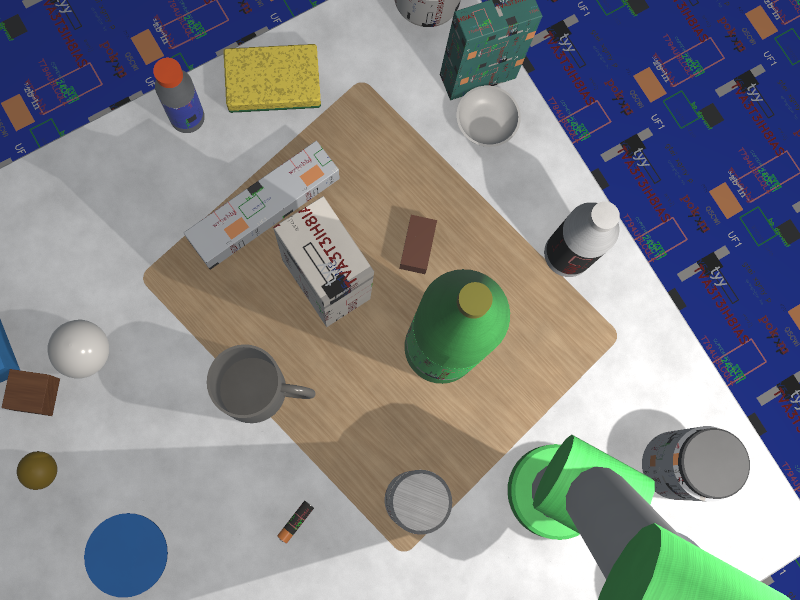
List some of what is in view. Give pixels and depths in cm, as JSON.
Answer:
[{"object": "can", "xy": [418, 501], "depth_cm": 100.6}, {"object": "block", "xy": [30, 392], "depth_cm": 108.1}]

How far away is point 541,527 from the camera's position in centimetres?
109.4

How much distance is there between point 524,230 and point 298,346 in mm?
310

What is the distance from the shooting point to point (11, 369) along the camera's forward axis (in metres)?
1.084

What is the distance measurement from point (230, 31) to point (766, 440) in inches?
57.89

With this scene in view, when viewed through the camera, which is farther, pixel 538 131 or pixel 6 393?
pixel 538 131

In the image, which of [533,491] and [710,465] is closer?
[710,465]

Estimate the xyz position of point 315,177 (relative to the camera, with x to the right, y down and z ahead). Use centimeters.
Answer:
(-10.0, -14.5, 115.1)

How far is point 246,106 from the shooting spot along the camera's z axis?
1.183 meters

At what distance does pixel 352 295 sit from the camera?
3.492ft

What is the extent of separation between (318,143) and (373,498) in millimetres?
423

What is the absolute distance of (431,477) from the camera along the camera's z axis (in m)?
1.011

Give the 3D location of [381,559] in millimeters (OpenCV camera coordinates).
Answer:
(-21, 297, 1112)

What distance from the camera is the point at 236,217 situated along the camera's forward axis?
44.75 inches

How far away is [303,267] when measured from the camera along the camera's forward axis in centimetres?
100.7

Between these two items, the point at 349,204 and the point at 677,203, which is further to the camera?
the point at 677,203

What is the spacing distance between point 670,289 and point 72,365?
1.416 meters

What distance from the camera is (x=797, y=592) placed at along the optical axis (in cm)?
201.4
